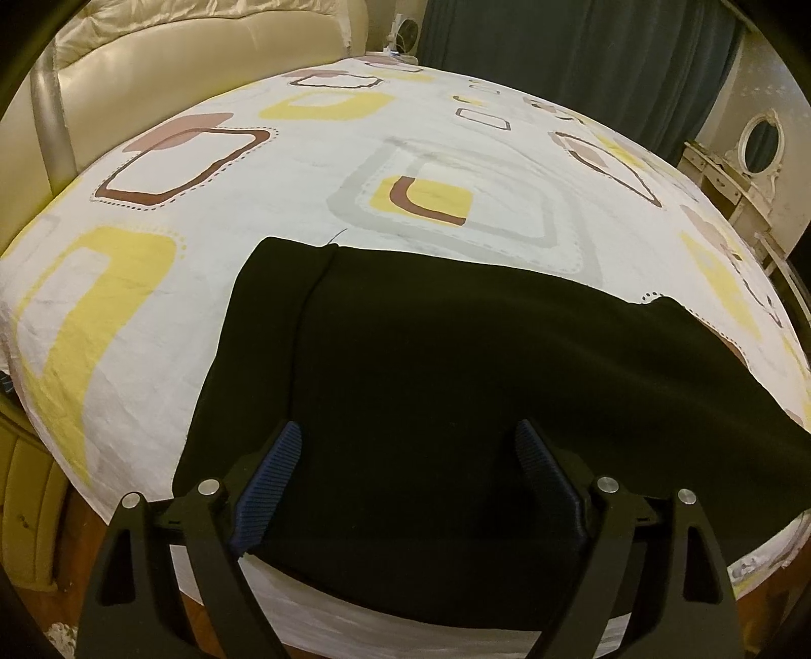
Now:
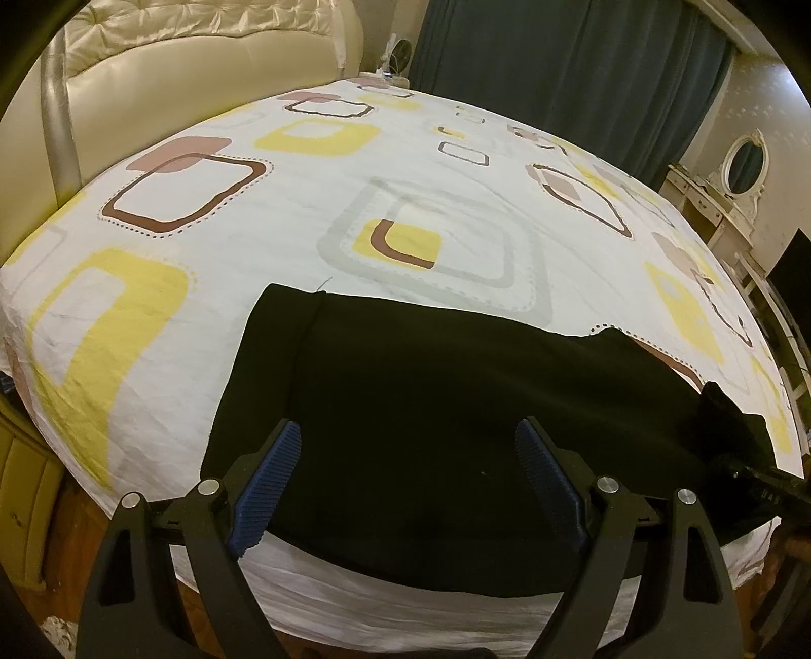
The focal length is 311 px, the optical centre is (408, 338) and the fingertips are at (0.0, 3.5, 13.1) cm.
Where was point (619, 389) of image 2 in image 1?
[686, 361]
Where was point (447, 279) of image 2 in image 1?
[484, 235]
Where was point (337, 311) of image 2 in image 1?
[351, 268]
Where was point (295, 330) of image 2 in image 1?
[296, 292]
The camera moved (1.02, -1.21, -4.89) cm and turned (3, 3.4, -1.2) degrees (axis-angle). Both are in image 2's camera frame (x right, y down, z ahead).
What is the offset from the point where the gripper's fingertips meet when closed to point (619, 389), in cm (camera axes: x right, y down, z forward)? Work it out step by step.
Same point in image 1: (686, 361)
Lens distortion: too large to triangulate
Depth by eye ≈ 20.2 cm
Right of the camera ≈ 16.7 cm
Down from the camera ≈ 4.0 cm
Offset = (right, down, depth) − fingertips = (16.7, 4.0, 20.2) − (0.0, 3.5, 13.1) = (16.7, 0.5, 7.1) cm
Between the fingers? no
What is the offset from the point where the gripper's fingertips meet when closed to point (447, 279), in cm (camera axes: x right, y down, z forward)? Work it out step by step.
Same point in image 1: (484, 235)
Lens distortion: too large to triangulate
Depth by eye ≈ 28.3 cm
Right of the camera = (x − centre x) × depth ÷ focal length = (447 − 408) × 28.3 ÷ 311 = 3.5 cm
Down from the camera = (y − centre y) × depth ÷ focal length = (279 − 338) × 28.3 ÷ 311 = -5.4 cm
Offset = (right, down, depth) − fingertips = (3.5, -5.4, 28.3) − (0.0, 3.5, 13.1) = (3.5, -8.9, 15.2) cm
Between the fingers? no
